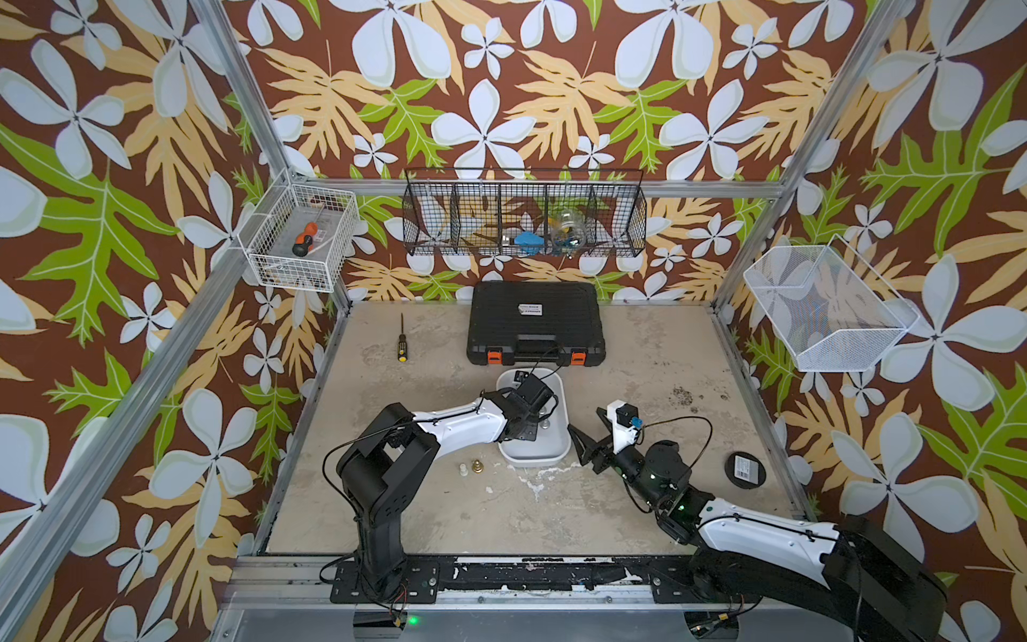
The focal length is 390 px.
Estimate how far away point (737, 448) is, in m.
0.936
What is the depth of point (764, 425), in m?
1.020
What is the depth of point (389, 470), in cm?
48.2
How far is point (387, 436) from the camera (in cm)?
50.3
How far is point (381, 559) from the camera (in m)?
0.610
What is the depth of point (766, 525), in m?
0.532
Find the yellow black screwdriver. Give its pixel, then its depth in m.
(402, 342), 1.112 m
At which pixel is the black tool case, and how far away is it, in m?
(518, 321), 1.103 m
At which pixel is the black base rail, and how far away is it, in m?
(668, 579), 0.726 m
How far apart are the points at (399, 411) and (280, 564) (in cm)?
54.8
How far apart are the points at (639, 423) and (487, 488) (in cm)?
39.3
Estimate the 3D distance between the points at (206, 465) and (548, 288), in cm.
89.9
